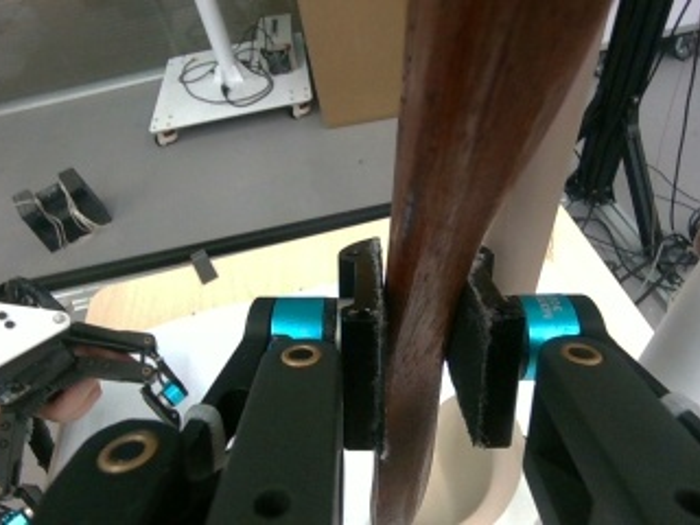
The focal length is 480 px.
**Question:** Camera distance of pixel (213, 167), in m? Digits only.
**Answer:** 1.809

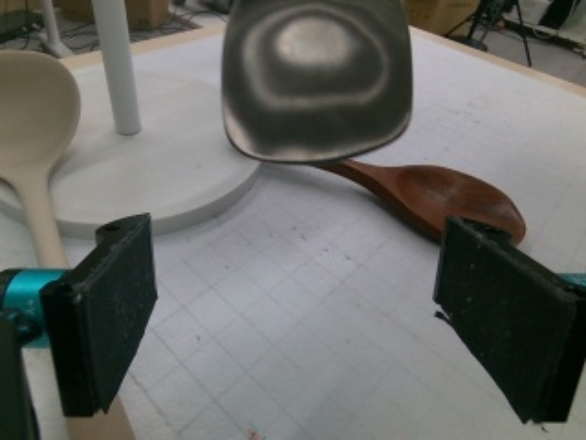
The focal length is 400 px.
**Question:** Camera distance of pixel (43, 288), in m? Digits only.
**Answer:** 0.064

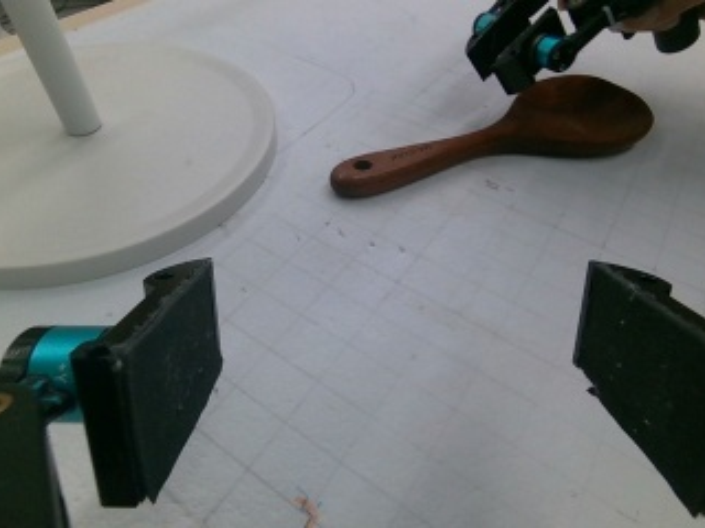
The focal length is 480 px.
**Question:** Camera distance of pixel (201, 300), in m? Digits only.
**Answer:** 0.096

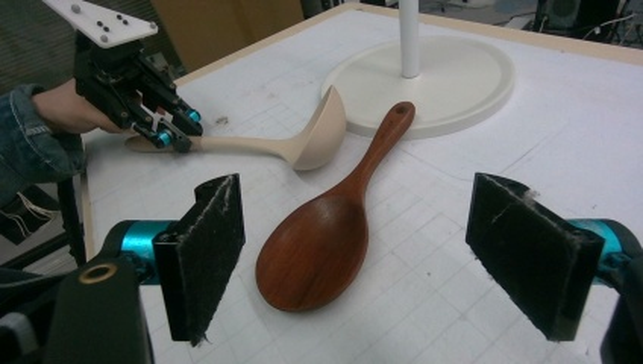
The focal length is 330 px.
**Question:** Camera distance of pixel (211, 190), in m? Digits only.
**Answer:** 0.089

